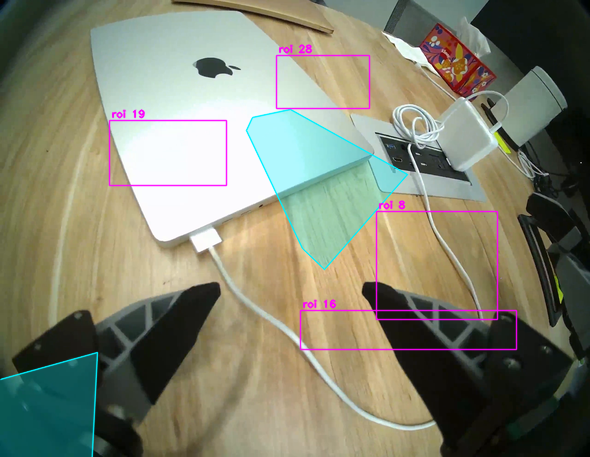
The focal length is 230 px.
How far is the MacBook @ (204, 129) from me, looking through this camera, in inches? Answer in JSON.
{"value_in": 6.8}
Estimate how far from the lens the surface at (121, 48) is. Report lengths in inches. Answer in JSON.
{"value_in": 7.0}
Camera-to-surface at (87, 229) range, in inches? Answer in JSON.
{"value_in": 5.0}
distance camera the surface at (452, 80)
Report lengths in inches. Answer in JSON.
{"value_in": 21.6}
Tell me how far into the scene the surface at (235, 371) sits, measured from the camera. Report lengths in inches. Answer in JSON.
{"value_in": 5.0}
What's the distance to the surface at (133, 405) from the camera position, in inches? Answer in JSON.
{"value_in": 2.1}
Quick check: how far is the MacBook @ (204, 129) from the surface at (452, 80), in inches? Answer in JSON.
{"value_in": 29.2}
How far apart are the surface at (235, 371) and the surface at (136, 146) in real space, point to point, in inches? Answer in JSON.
{"value_in": 6.5}
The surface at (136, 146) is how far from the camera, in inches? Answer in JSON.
{"value_in": 5.7}
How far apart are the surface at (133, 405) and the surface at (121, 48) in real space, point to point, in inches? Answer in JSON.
{"value_in": 12.0}
